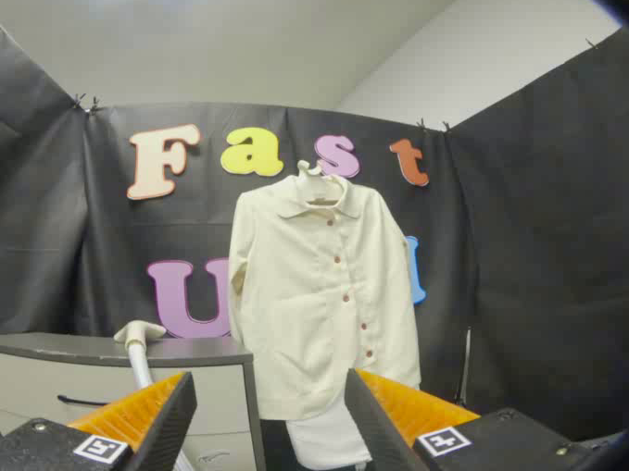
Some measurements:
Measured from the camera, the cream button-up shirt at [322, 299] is 62.4 centimetres away.
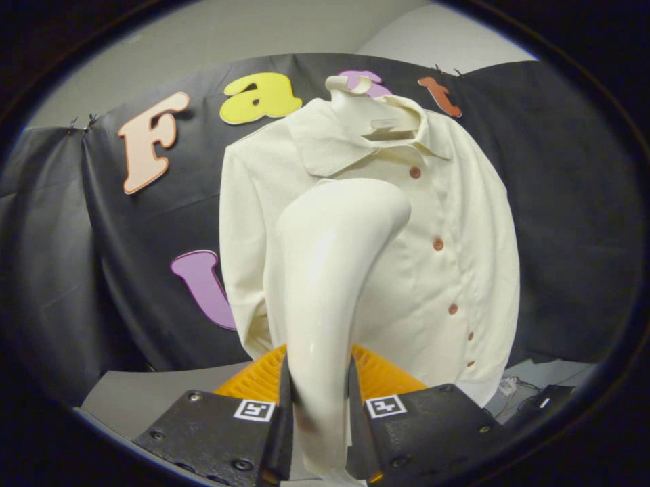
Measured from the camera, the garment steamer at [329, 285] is 10.6 centimetres away.
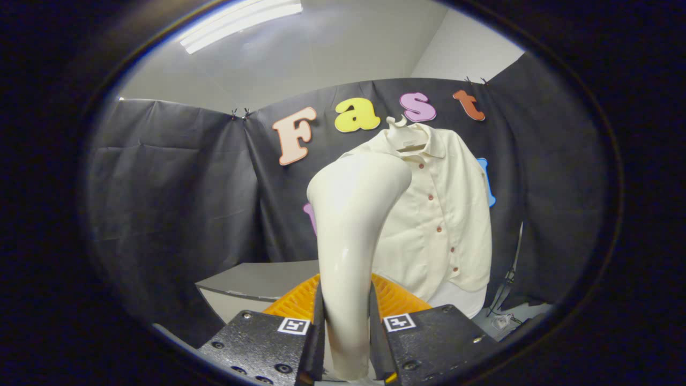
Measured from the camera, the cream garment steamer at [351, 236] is 10.6 centimetres away.
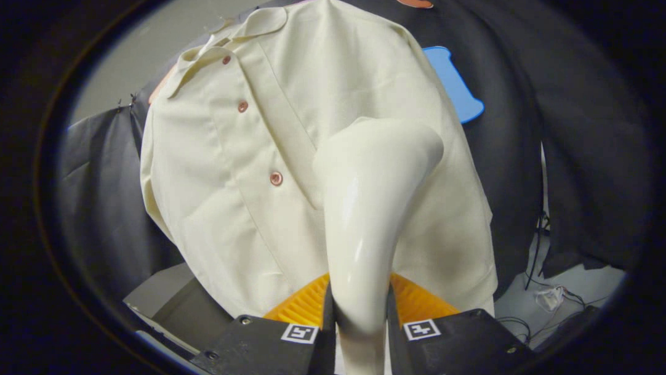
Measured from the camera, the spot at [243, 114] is 17.4 centimetres away.
